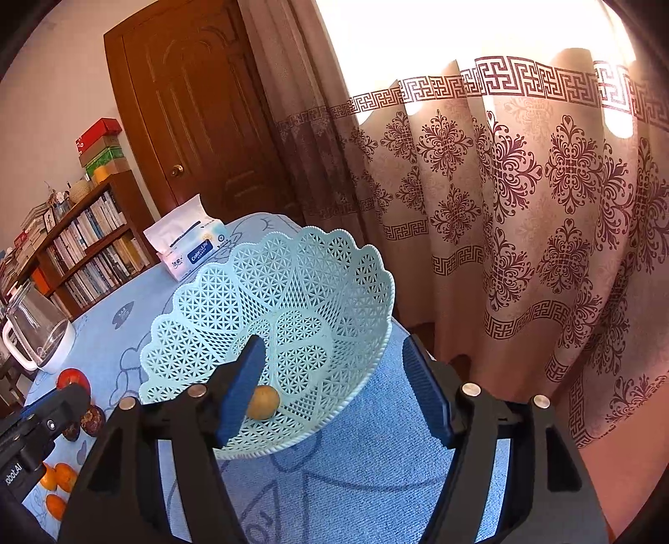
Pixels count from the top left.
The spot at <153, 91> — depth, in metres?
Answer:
Around 0.838 metres
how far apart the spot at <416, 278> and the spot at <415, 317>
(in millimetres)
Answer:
Around 183 millimetres
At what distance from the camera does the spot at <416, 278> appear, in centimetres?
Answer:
Around 83.4 centimetres
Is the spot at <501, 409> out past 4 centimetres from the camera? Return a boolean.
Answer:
True
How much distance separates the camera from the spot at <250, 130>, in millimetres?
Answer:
Around 1139 millimetres
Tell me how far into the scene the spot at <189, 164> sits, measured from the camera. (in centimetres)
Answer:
Around 111.5 centimetres
